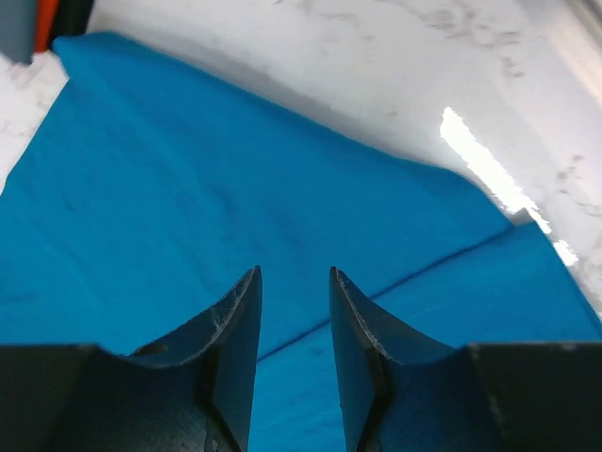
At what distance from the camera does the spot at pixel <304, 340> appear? Approximately 26.5 centimetres
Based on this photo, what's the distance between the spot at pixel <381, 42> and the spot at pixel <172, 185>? Approximately 15.8 centimetres
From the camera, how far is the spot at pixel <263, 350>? Approximately 27.4 centimetres
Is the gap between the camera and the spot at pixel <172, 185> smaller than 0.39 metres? Yes
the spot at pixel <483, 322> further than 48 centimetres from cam No
